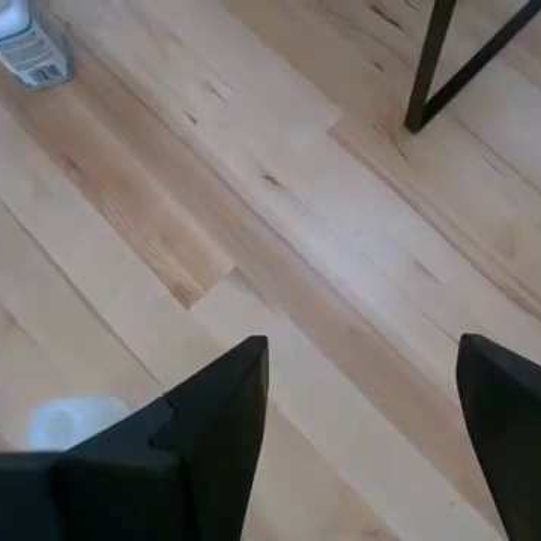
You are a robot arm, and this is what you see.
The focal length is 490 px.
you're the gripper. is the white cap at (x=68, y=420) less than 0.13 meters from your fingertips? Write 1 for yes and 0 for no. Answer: 0
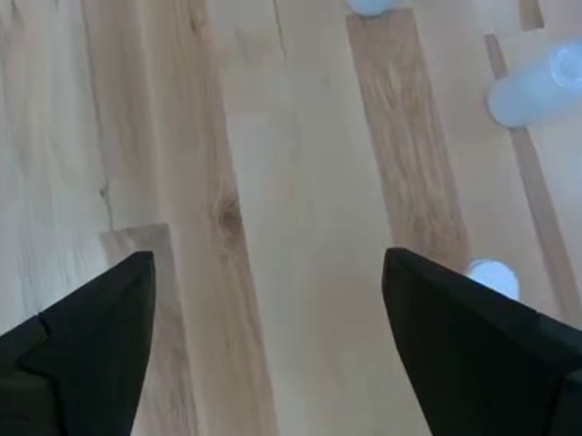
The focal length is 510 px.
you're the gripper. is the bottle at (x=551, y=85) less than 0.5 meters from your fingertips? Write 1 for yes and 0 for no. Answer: 1
